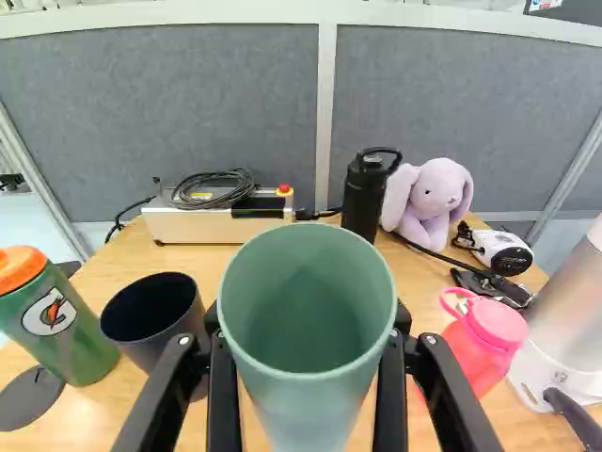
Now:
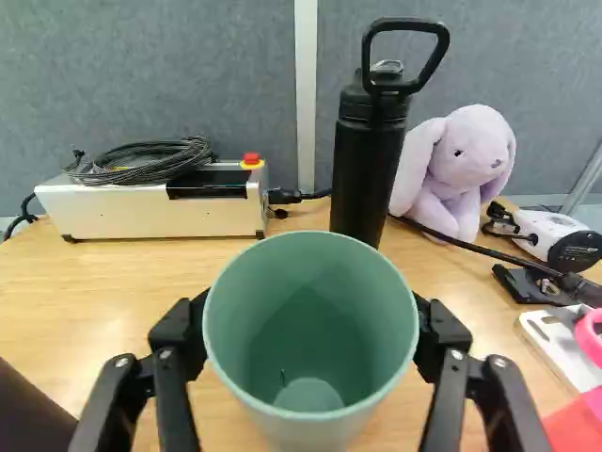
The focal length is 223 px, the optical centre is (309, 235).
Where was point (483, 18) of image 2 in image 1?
[458, 83]
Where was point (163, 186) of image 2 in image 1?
[229, 210]
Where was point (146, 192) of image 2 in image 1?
[217, 213]
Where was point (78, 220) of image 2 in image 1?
[167, 231]
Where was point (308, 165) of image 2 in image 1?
[323, 188]
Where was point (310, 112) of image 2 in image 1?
[326, 150]
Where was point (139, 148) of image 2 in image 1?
[201, 177]
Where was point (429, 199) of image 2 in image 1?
[411, 219]
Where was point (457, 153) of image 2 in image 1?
[427, 192]
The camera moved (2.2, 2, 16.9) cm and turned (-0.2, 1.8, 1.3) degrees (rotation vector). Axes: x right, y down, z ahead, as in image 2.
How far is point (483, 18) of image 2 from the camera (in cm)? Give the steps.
In image 1: (458, 83)
Lens distortion: too large to triangulate
Estimated depth ~ 42.2 cm
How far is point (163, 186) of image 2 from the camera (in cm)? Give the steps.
In image 1: (229, 210)
Lens distortion: small
Corrected for the turn = (229, 210) rotated by (0.2, -1.8, -1.3) degrees = (220, 211)
Shift in x = 220 - 163 = 57 px
Pixels from centre = 220 - 309 = -89 px
Depth = (focal length * move right - pixels from centre * move ahead) / shift = (223 * 2.2 - (-89) * 16.9) / 57 = (490.6 - (-1504.1)) / 57 = 1994.7 / 57 = 35.0 cm
